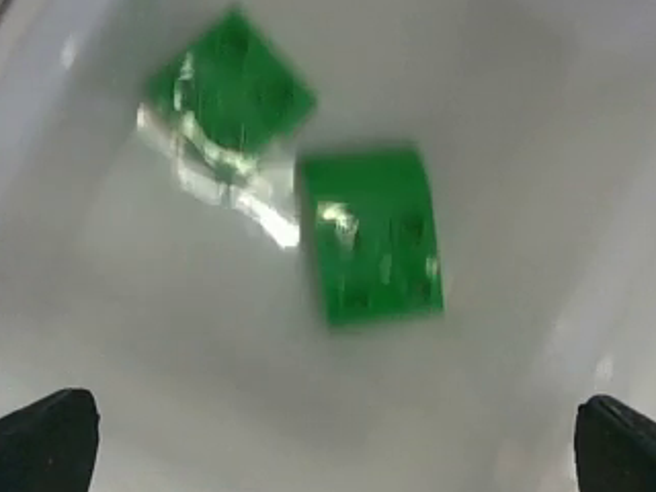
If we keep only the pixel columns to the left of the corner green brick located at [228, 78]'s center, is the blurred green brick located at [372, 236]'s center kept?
No.
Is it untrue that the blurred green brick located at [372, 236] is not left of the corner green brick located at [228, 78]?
No.
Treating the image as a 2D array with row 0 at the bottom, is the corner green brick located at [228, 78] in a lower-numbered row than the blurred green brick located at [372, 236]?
No.
